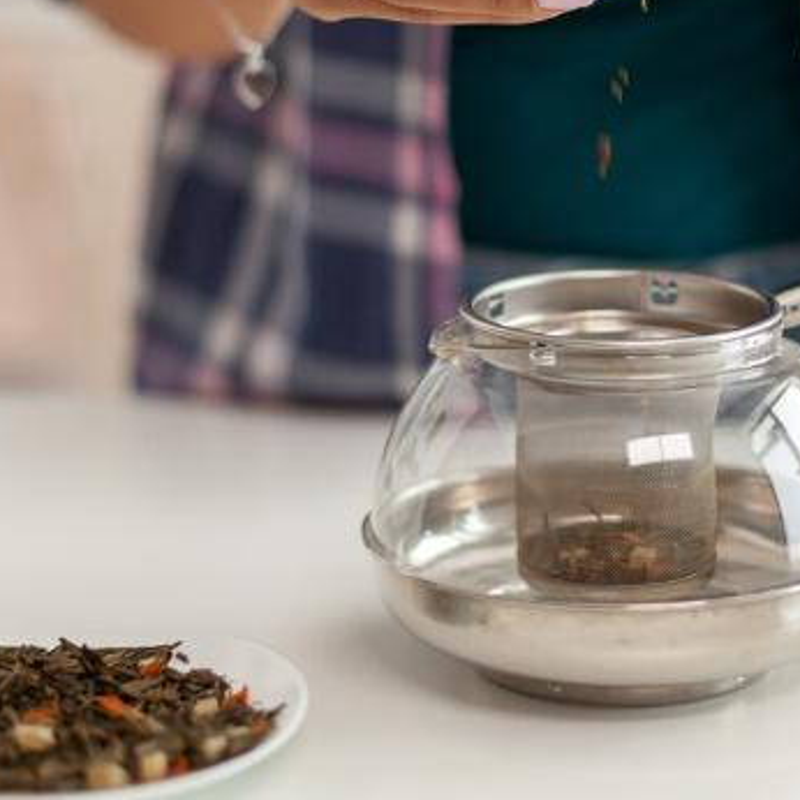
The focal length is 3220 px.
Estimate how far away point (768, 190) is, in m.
1.339
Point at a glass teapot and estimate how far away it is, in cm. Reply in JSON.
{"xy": [636, 484], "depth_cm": 95.7}
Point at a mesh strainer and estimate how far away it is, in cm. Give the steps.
Pixel: (618, 421)
Edge pixels: (609, 597), (625, 271)
Apparent size = √((625 − 609)² + (597 − 271)²) = 326 px
Real size ≈ 9.7 cm
Depth = focal length × real size ÷ apparent size = 3220 × 9.7 ÷ 326 = 95.8 cm
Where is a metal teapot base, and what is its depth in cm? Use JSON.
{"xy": [634, 632], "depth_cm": 91.9}
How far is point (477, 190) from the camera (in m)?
1.343
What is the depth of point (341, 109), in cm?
133.2
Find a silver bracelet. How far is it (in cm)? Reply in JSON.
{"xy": [248, 47], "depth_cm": 116.8}
